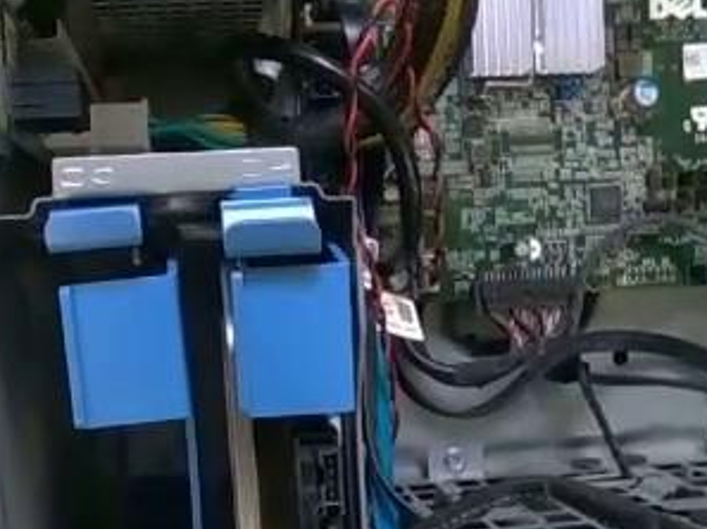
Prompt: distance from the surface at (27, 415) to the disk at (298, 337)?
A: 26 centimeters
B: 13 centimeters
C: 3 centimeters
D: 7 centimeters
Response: D

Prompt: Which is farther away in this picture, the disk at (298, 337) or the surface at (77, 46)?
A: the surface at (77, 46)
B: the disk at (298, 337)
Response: A

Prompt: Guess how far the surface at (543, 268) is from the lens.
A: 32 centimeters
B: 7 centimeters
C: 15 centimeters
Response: A

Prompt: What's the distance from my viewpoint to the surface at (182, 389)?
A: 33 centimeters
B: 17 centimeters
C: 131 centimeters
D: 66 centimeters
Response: B

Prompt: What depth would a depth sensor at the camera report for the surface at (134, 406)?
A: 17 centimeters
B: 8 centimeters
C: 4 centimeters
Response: A

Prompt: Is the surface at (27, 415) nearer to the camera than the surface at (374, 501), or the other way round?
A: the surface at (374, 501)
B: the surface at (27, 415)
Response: B

